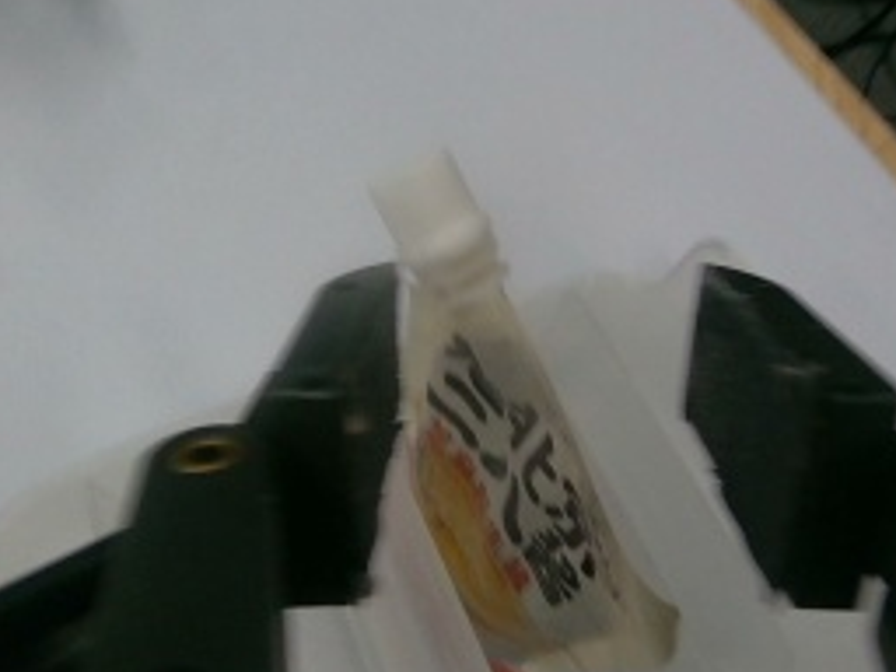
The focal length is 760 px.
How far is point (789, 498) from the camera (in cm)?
7.5
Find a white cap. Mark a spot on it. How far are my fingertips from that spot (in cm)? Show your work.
Where the fingertips would meet: pixel (531, 337), depth ≈ 11.2 cm
White cap: pixel (432, 215), depth ≈ 12.5 cm
Forward = object depth - fingertip depth = 12.5 - 11.2 = 1.3 cm
Right of the fingertips ≈ -1.5 cm
Down from the fingertips ≈ -1.9 cm
Total distance = sqrt(forward^2 + right^2 + down^2) = sqrt(1.3^2 + (-1.5)^2 + (-1.9)^2) = 2.7 cm
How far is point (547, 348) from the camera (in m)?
0.25
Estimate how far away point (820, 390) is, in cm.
7.2
